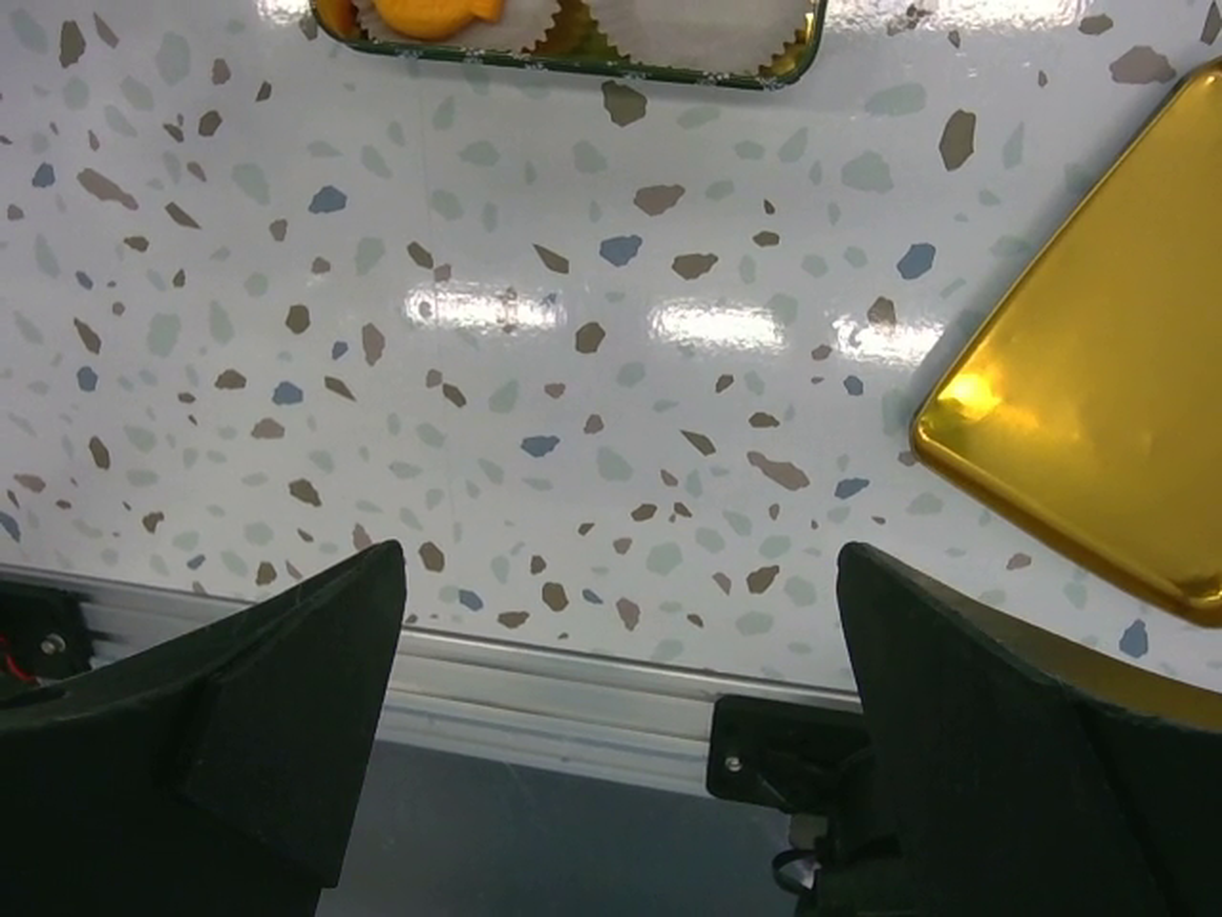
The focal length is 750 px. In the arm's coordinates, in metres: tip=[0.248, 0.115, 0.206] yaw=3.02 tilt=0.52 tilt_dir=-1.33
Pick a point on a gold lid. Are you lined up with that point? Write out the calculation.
Gold lid: pixel (1098, 442)
Going straight down, the gripper lands at: (712, 339)
Gap right in the image ≈ 0.166 m
Gap up in the image ≈ -0.036 m
Image right, in the arm's axes = (cos(yaw), sin(yaw)) = (cos(3.02), sin(3.02)) = (-0.993, 0.121)
Image up, in the arm's axes = (-sin(yaw), cos(yaw)) = (-0.121, -0.993)
Move = gap right · image right + gap up · image up = 0.166 · (-0.993, 0.121) + (-0.036) · (-0.121, -0.993) = (-0.160, 0.056) m
Goal = tip + move = (0.248, 0.115) + (-0.160, 0.056) = (0.088, 0.171) m
Length of the move = √((-0.160)² + 0.056²) = 0.170 m
Lined up (within 0.02 m)? 0.170 ≥ 0.02, so no
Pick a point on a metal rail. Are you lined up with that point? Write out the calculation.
Metal rail: pixel (573, 688)
Going straight down, the gripper lands at: (712, 339)
Gap right in the image ≈ -0.071 m
Gap up in the image ≈ -0.206 m
Image right, in the arm's axes = (cos(yaw), sin(yaw)) = (cos(3.02), sin(3.02)) = (-0.993, 0.121)
Image up, in the arm's axes = (-sin(yaw), cos(yaw)) = (-0.121, -0.993)
Move = gap right · image right + gap up · image up = -0.071 · (-0.993, 0.121) + (-0.206) · (-0.121, -0.993) = (0.095, 0.196) m
Goal = tip + move = (0.248, 0.115) + (0.095, 0.196) = (0.343, 0.311) m
Length of the move = √(0.095² + 0.196²) = 0.218 m
Lined up (within 0.02 m)? 0.218 ≥ 0.02, so no
